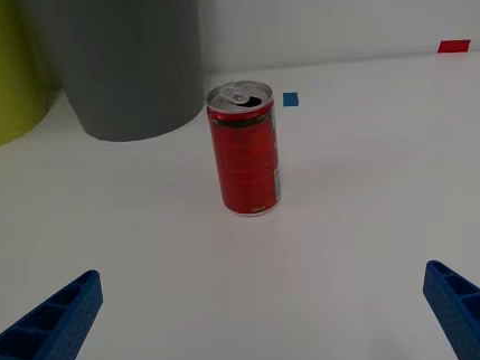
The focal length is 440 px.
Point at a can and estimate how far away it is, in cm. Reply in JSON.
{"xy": [244, 149], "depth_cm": 33.2}
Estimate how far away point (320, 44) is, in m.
0.627
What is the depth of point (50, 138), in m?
0.521
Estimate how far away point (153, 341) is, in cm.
27.8
